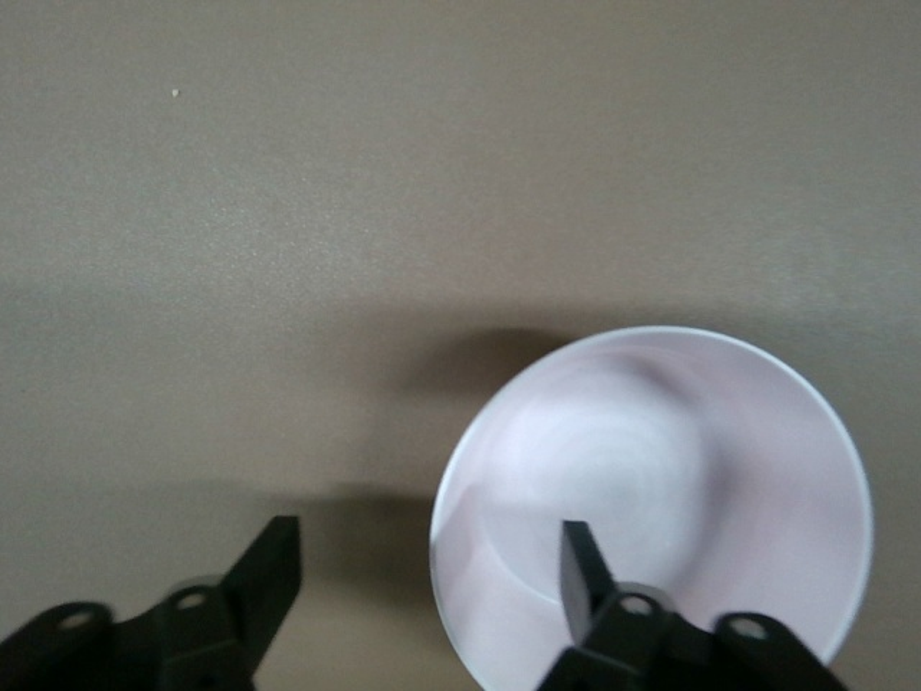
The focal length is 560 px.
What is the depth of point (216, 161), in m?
0.176
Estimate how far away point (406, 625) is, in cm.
19.4
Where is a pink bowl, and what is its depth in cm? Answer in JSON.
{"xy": [675, 491], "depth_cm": 18.9}
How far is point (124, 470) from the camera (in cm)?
18.4
